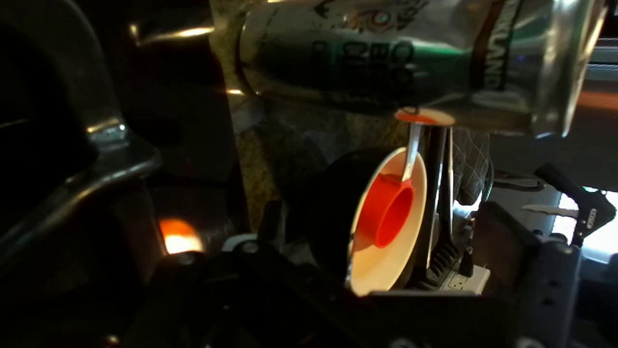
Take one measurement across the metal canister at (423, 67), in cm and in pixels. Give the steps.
Real size ≈ 15.1 cm
Endpoints: (241, 67), (585, 67)
Apparent size = 585 - 241 = 344 px
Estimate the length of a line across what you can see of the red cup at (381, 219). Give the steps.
Real size ≈ 5.1 cm
Endpoints: (372, 243), (399, 176)
Apparent size = √((399 - 372)² + (243 - 176)²) = 72 px
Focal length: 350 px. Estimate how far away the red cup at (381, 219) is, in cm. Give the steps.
Distance = focal length · real size / apparent size = 350 · 5.1 / 72 = 24.8 cm
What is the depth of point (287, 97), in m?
0.19
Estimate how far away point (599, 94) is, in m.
1.38
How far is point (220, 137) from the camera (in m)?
0.20
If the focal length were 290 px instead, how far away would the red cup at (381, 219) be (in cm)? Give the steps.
Distance = focal length · real size / apparent size = 290 · 5.1 / 72 = 20.5 cm
